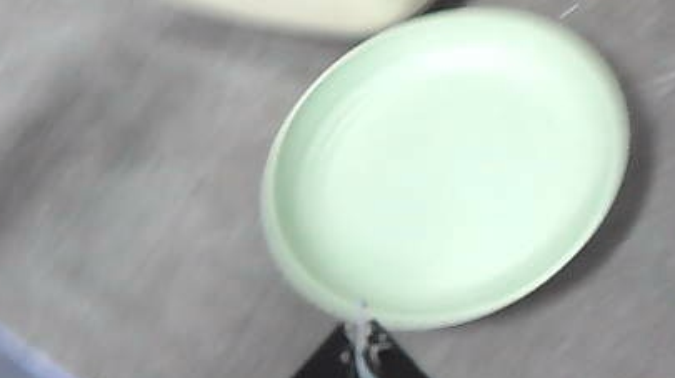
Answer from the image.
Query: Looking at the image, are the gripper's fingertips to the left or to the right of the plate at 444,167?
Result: left
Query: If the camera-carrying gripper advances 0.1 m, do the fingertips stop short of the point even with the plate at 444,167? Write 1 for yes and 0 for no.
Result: 1
